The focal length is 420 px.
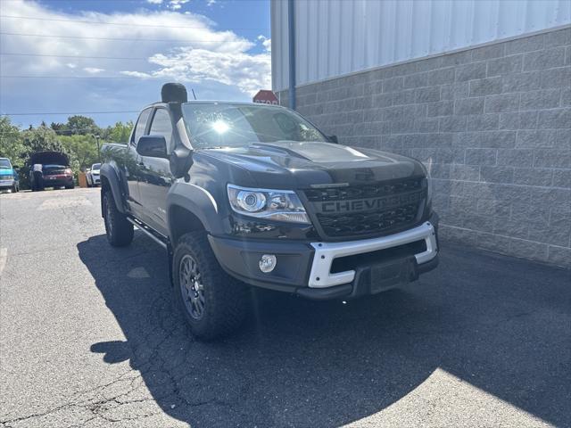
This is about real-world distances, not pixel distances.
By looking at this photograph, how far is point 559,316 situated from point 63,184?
22.0 m

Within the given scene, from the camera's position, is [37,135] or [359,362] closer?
[359,362]

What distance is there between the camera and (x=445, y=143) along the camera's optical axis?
5.88 m

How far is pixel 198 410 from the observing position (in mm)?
2424

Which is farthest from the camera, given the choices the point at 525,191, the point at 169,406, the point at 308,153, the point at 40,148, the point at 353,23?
the point at 40,148

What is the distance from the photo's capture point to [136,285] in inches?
179

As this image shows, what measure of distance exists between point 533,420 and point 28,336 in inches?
142

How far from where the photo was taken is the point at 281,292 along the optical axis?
2.98 m

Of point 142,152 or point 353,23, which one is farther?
point 353,23

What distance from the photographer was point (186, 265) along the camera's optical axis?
330 centimetres

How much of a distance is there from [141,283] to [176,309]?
93 cm

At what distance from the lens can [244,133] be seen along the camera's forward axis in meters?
3.95

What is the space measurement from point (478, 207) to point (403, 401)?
12.6 ft

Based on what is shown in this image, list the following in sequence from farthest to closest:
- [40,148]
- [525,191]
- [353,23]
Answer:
[40,148] → [353,23] → [525,191]

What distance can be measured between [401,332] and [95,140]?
7479cm

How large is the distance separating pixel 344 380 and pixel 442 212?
4055 millimetres

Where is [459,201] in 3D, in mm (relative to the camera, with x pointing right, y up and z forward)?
(2419, 167, 5805)

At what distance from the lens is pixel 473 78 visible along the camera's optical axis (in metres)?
5.47

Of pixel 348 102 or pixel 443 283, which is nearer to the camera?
pixel 443 283

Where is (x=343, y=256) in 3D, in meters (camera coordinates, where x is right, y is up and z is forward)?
(0.38, -0.27, 2.71)

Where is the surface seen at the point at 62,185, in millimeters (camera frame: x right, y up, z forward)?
(-11212, 1410, 21000)

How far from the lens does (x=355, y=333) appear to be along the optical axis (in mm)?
3279

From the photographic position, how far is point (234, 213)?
276 centimetres
